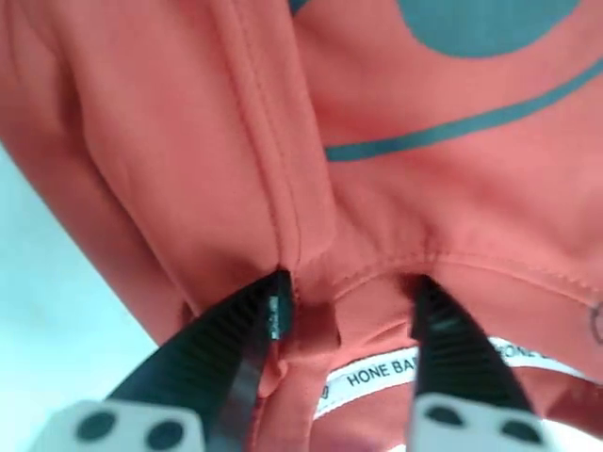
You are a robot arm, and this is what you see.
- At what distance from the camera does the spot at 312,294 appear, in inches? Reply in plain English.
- In camera coordinates, the spot at 312,294 has a depth of 5.1 inches.
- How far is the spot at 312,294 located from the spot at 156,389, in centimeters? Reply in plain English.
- The spot at 312,294 and the spot at 156,389 sit about 5.7 centimeters from each other.
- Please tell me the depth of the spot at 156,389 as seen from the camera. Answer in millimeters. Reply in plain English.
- The z-distance from the camera to the spot at 156,389 is 84 millimeters.
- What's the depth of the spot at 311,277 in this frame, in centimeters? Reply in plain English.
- From where the picture was taken, the spot at 311,277 is about 13.0 centimeters away.
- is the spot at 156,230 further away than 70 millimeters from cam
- yes
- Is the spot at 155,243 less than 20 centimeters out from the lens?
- yes
